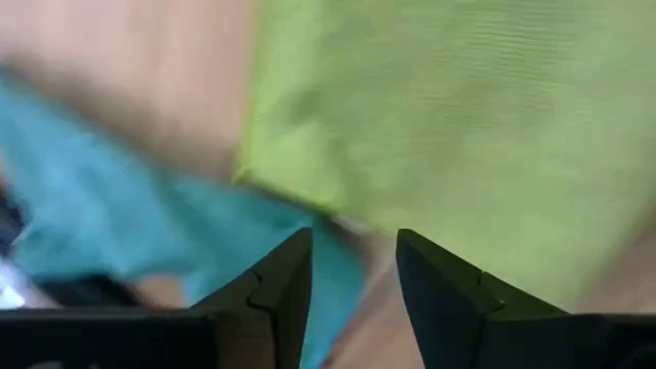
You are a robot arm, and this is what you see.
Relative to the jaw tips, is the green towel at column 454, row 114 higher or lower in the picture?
higher
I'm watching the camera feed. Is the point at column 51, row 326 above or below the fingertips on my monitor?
below
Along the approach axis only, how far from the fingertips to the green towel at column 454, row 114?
2.6 cm
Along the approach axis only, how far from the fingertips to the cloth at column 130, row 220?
7.8 cm
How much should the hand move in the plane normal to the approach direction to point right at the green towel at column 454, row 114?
right: 3.5 cm and up: 3.9 cm
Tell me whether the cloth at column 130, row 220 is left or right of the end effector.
left
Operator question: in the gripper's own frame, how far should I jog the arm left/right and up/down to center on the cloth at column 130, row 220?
left: 12.7 cm and down: 2.9 cm
